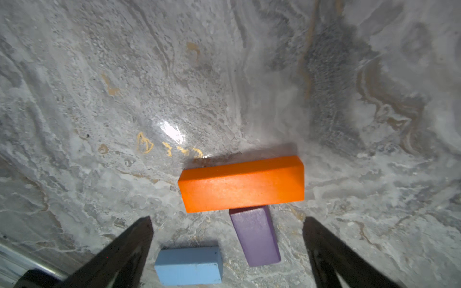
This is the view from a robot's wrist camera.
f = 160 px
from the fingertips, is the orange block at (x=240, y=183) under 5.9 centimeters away Yes.
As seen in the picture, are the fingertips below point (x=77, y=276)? No.
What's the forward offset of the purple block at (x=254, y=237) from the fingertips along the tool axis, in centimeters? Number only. 2.2
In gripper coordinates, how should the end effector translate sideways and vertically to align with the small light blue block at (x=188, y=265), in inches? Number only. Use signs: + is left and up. (+1.4, -3.2)
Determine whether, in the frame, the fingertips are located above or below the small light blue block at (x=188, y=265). Above.
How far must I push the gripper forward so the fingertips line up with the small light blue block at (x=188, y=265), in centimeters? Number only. 2.2
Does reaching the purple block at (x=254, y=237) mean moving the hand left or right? right
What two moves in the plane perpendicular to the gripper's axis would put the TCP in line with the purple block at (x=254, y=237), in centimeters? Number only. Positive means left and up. (-2.3, -4.2)
